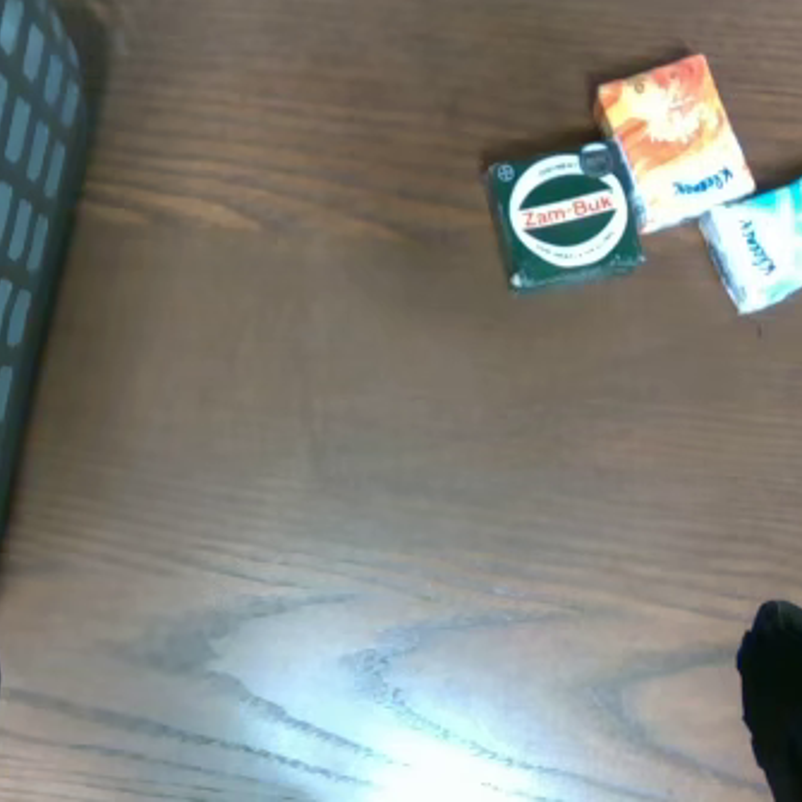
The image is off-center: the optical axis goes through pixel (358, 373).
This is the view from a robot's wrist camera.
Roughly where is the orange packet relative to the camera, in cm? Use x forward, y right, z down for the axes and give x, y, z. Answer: (37.2, 14.3, -12.8)
